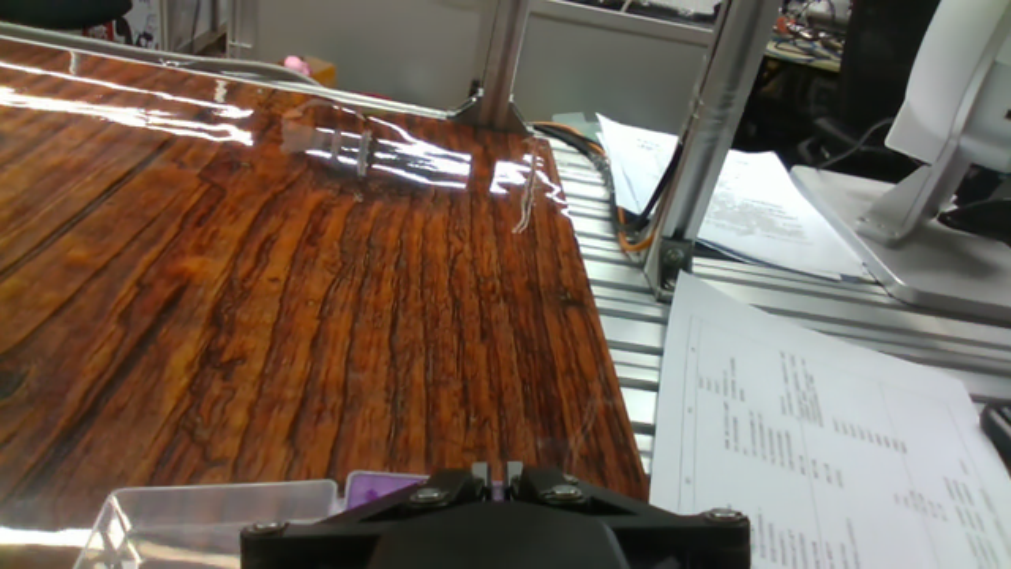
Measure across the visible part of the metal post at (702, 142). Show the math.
Real size ≈ 3.5 cm
Endpoints: (680, 135), (727, 151)
Apparent size = √((727 − 680)² + (151 − 135)²) = 50 px
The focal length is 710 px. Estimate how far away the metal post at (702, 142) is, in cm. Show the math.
Depth = focal length × real size / apparent size = 710 × 3.5 / 50 = 49.7 cm
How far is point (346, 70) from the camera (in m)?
2.105
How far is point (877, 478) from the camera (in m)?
0.408
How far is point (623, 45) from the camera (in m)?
2.040
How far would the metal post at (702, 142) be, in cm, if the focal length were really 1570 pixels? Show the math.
Depth = focal length × real size / apparent size = 1570 × 3.5 / 50 = 109.9 cm
